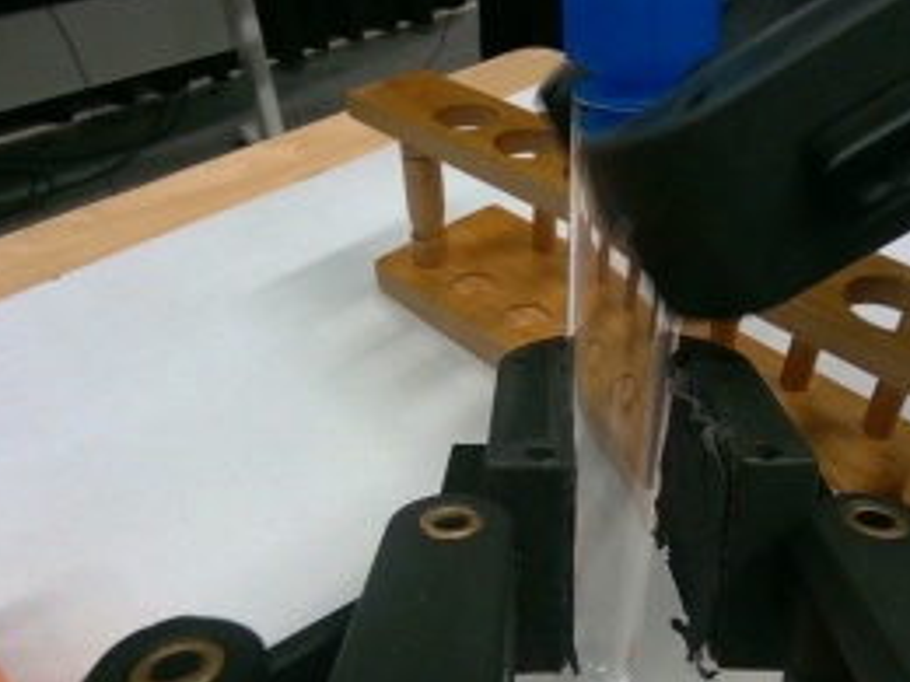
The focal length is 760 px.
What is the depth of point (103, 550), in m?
0.227
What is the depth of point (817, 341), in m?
0.176
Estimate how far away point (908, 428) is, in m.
0.244
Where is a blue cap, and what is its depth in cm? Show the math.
Position in the image: (642, 1)
Edges: (565, 31), (719, 31)
Size in the image = 719 - 565 = 154 px
Real size ≈ 1.3 cm
Depth = focal length × real size / size in the image = 760 × 1.3 / 154 = 6.4 cm
